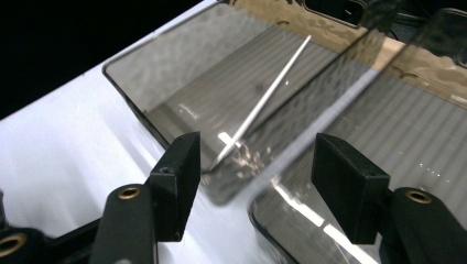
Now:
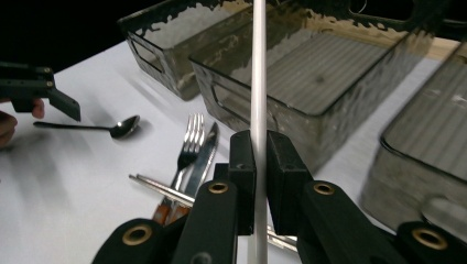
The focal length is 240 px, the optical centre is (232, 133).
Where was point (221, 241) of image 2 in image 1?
on the gripper
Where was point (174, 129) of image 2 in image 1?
out of view
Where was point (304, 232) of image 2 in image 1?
on the gripper
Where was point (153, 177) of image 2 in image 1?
out of view
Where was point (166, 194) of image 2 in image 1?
out of view
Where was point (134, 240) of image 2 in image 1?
on the gripper
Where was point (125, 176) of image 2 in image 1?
out of view
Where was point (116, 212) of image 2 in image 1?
out of view
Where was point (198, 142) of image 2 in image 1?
out of view
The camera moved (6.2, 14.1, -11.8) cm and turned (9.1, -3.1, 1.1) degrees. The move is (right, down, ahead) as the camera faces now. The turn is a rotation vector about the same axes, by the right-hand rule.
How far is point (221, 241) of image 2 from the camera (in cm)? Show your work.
Same point in image 1: it moves with the camera, so can't triangulate
Depth ≈ 5.1 cm
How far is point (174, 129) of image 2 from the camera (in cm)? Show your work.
Same point in image 1: out of view, so can't triangulate
Depth ≈ 28.5 cm
